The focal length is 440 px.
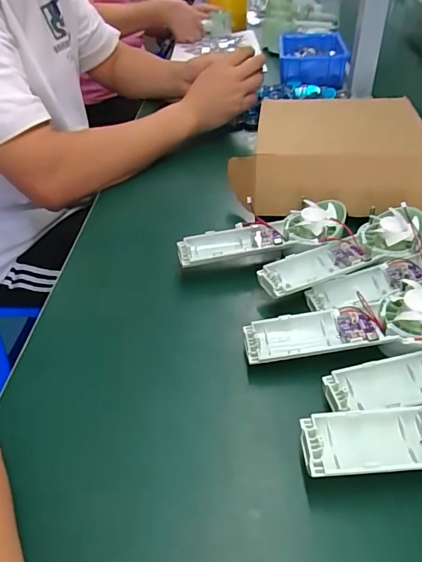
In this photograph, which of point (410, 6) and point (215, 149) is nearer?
point (215, 149)

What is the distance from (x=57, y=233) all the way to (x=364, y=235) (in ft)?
1.63

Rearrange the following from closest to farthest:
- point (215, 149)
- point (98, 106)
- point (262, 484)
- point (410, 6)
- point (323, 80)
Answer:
point (262, 484) → point (215, 149) → point (323, 80) → point (98, 106) → point (410, 6)

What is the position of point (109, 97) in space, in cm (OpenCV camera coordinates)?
(-29.4, -53.2, 130.1)

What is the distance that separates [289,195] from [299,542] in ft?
1.28

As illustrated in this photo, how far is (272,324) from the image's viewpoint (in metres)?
0.38

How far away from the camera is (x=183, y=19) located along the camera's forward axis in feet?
3.79

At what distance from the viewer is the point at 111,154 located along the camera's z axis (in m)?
0.61

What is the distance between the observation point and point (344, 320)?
36.2 cm

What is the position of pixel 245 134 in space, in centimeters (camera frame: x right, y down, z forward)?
(5.8, -24.3, 73.9)

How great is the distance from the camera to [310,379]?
0.35 meters

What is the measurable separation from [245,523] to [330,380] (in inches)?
4.61

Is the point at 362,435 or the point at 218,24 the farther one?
the point at 218,24

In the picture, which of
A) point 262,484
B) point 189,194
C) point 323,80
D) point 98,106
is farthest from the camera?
point 98,106

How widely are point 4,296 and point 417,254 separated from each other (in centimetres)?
67.3

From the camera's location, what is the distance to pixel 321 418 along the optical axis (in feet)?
0.96

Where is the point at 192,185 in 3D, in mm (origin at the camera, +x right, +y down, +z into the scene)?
(-25, -133, 621)

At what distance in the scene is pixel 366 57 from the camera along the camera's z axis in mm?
865

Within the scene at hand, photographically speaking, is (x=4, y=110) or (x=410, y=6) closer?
(x=4, y=110)

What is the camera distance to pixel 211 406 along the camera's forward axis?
347mm

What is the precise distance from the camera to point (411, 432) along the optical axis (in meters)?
0.29

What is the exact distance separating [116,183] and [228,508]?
0.46 meters

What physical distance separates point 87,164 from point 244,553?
1.598 feet
